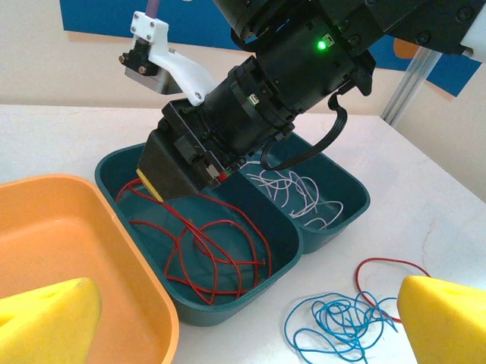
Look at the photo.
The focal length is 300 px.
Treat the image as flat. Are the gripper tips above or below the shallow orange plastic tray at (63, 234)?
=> below
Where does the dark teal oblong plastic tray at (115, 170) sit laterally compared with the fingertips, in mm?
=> 165mm to the left
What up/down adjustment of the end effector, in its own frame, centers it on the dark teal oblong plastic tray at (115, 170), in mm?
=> 78mm down
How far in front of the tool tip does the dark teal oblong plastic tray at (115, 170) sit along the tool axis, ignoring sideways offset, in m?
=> around 0.274m
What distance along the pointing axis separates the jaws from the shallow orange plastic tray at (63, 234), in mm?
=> around 205mm
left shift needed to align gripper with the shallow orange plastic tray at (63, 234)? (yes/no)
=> yes
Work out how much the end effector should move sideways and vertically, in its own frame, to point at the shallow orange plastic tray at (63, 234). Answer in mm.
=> 207mm to the left / 127mm down
